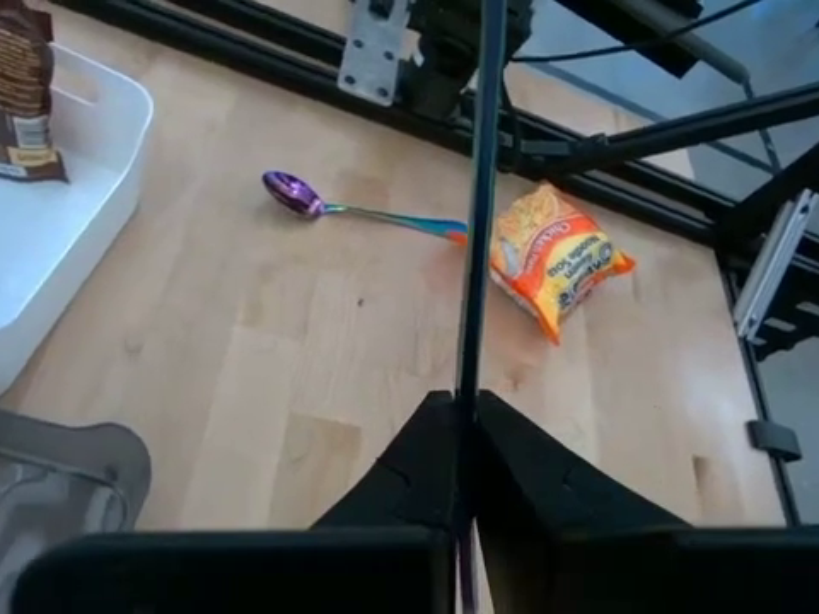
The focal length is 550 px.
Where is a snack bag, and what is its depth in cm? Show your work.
Location: (557, 256)
Edge pixels: (503, 211), (586, 294)
Size in the image = sqrt((586 - 503)^2 + (294 - 211)^2) = 117 px
Real size ≈ 9.8 cm
Distance = focal length * real size / size in the image = 550 * 9.8 / 117 = 46.1 cm
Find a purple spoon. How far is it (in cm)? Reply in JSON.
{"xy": [287, 188], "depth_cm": 39.9}
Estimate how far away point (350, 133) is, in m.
0.480
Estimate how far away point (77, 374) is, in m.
0.308
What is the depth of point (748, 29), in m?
3.517
